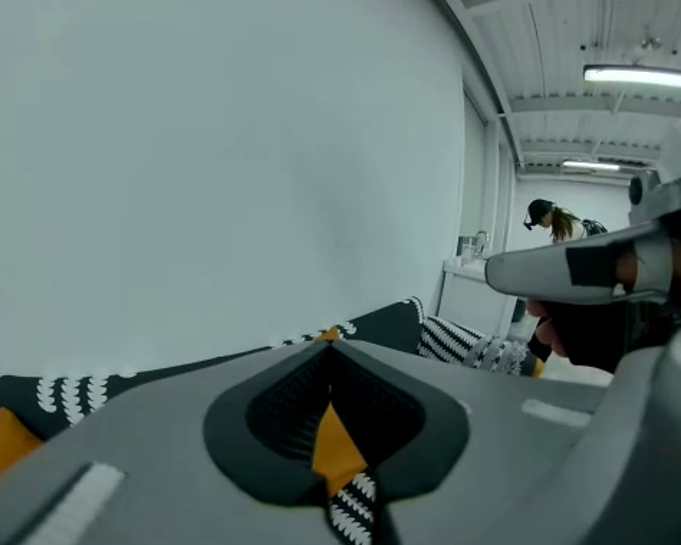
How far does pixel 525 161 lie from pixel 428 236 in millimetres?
4819

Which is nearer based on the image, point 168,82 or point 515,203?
point 168,82

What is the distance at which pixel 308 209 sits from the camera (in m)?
0.589

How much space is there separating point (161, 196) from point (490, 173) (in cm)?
329.4

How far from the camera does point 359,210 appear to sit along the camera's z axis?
0.726m

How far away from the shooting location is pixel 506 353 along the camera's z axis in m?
0.784

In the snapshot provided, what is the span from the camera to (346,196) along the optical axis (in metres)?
0.672

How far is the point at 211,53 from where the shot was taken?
0.981 feet

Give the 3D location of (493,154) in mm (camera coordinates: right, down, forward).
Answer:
(2055, -1496, 2266)

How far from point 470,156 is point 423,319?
1.894 m

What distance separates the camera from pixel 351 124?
0.611 m

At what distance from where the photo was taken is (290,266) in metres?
0.598

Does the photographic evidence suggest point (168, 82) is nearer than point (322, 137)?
Yes

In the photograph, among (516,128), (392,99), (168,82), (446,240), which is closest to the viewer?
(168,82)

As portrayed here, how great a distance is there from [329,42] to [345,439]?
1134 mm

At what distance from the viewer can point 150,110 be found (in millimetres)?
273

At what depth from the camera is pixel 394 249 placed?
0.914 meters

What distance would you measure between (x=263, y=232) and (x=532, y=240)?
5.328m

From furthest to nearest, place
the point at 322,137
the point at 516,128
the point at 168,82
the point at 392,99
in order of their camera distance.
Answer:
the point at 516,128 → the point at 392,99 → the point at 322,137 → the point at 168,82

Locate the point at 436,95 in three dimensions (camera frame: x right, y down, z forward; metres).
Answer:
(0.558, -0.985, 0.931)

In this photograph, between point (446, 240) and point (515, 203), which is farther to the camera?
point (515, 203)

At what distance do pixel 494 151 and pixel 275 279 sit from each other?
10.517ft

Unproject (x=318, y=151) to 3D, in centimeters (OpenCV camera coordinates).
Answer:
(-6.4, -34.7, 56.1)
